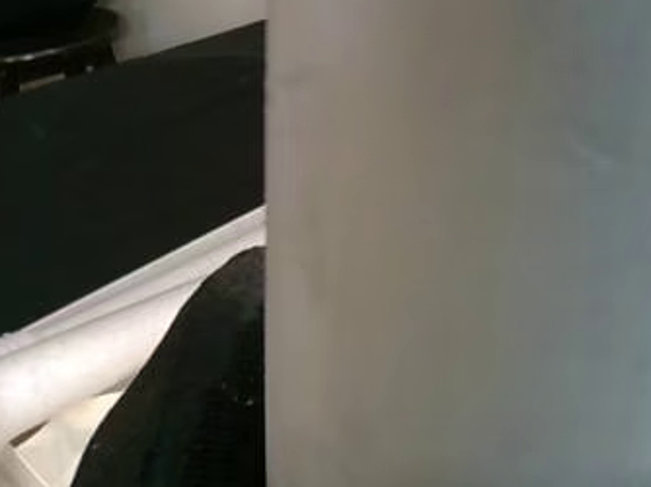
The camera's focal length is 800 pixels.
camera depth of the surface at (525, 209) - 5.5 cm
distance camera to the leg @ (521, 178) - 5.4 cm
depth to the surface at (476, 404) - 6.2 cm
